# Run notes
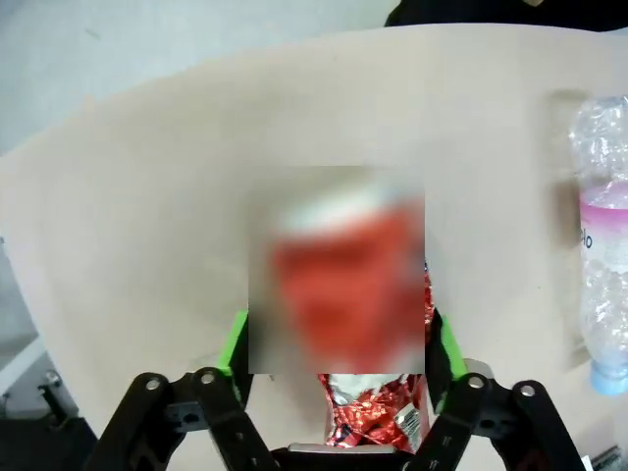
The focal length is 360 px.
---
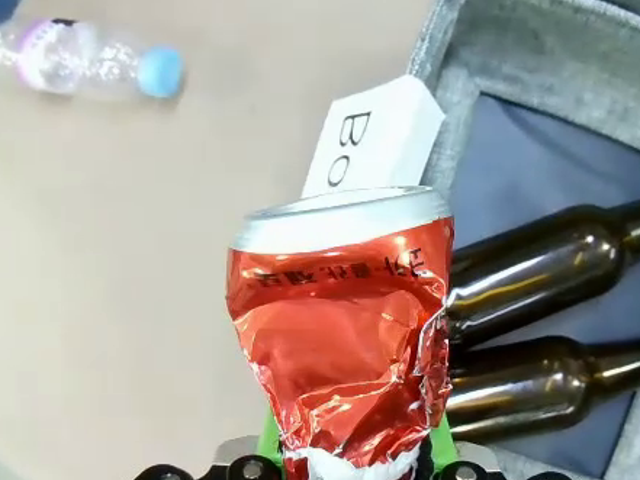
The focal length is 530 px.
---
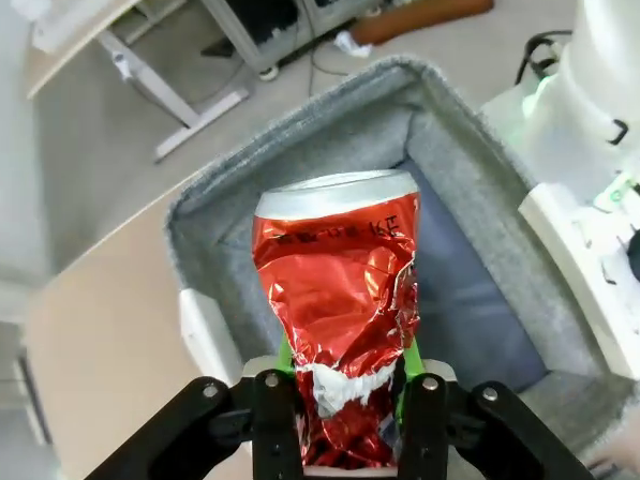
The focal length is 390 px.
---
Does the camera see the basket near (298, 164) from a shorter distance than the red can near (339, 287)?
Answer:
nope
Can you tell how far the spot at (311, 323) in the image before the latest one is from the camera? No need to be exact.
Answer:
104 millimetres or so.
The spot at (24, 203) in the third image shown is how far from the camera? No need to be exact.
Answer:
Roughly 1553 millimetres.
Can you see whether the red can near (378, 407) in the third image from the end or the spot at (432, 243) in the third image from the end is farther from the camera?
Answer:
Probably the spot at (432, 243) in the third image from the end.
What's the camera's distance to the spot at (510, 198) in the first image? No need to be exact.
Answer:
150 millimetres from the camera.
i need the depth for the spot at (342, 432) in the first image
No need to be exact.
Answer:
128 millimetres from the camera.
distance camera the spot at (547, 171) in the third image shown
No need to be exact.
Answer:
Depth: 397 millimetres.
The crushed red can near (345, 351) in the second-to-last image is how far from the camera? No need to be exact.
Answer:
It's 102 millimetres away.
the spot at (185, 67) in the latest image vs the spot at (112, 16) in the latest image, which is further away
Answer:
The spot at (185, 67) in the latest image is more distant.
